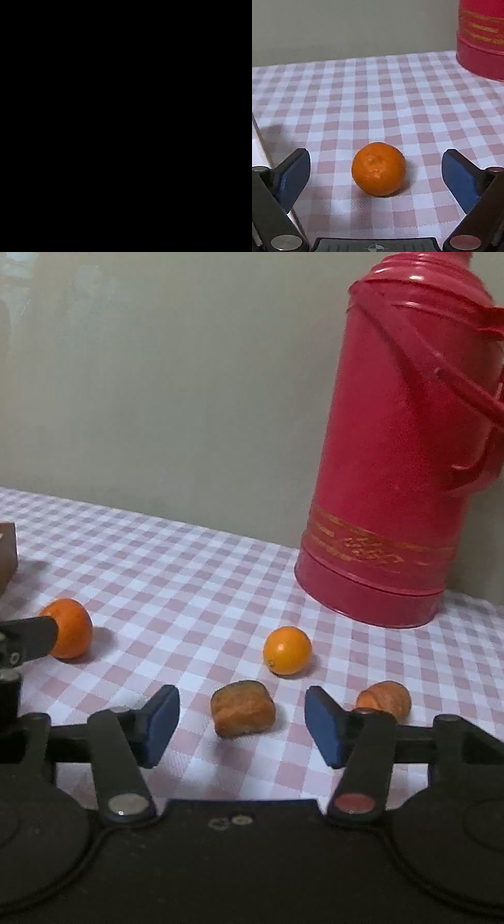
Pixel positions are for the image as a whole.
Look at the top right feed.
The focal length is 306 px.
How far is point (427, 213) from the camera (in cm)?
19.5
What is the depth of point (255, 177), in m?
0.09
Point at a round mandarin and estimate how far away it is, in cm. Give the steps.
Position in the image: (378, 168)
Opposite edges: (351, 168), (407, 171)
Span in pixels = √((407 − 351)² + (171 − 168)²) = 56 px
Physical span ≈ 3.9 cm
Distance = focal length × physical span / span in pixels = 306 × 3.9 / 56 = 21.3 cm
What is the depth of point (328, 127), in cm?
29.9
